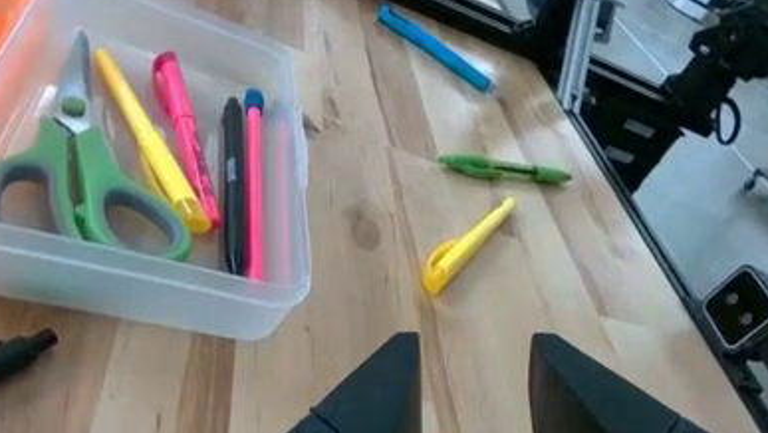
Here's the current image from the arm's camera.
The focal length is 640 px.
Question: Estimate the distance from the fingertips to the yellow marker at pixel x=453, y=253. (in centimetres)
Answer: 25.2

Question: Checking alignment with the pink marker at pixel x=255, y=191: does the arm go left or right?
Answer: left

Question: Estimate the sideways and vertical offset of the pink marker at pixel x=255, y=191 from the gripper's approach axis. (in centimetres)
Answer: left by 9.6; down by 2.4

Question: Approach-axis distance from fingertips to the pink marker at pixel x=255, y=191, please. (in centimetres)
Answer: 21.6

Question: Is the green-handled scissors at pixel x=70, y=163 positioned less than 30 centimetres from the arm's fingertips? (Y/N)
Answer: Y

